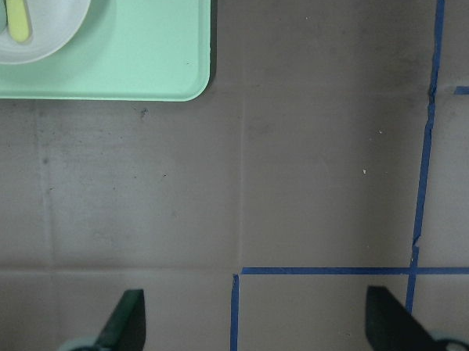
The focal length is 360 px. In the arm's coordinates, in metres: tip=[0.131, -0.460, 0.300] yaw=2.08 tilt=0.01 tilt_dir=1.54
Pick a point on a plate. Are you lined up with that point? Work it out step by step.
Plate: pixel (58, 1)
Going straight down, the gripper lands at: (234, 183)
Offset right in the image ≈ -0.199 m
Offset up in the image ≈ 0.221 m
Image right, in the arm's axes = (cos(yaw), sin(yaw)) = (cos(2.08), sin(2.08)) = (-0.487, 0.873)
Image up, in the arm's axes = (-sin(yaw), cos(yaw)) = (-0.873, -0.487)
Move = offset right × image right + offset up × image up = -0.199 × (-0.487, 0.873) + 0.221 × (-0.873, -0.487) = (-0.096, -0.281) m
Goal = tip + move = (0.131, -0.460) + (-0.096, -0.281) = (0.035, -0.741) m
Distance to move = √((-0.096)² + (-0.281)²) = 0.297 m
Lined up (within 0.02 m)? 0.297 ≥ 0.02, so no
